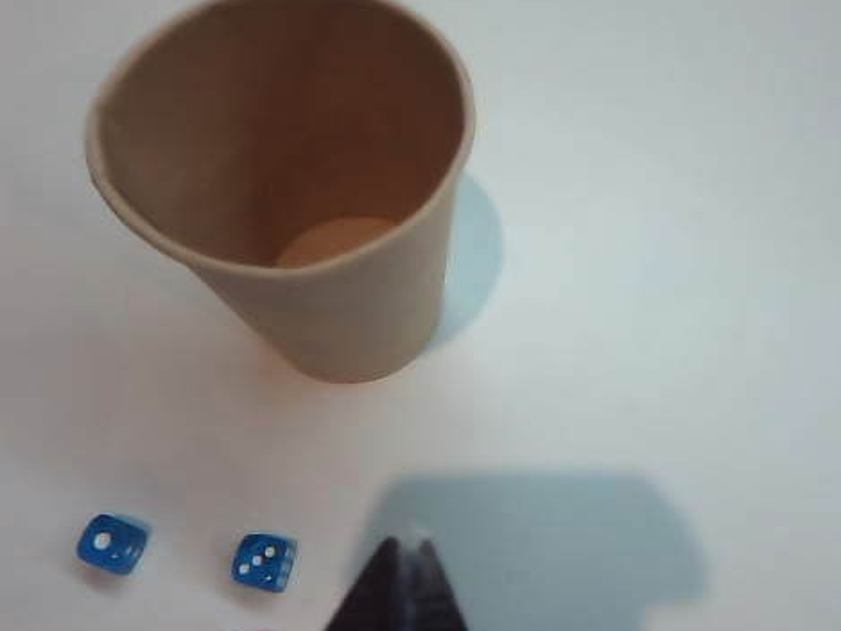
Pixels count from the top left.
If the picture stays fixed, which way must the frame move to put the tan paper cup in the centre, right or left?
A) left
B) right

A) left

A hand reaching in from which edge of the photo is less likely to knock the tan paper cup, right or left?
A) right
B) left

A) right

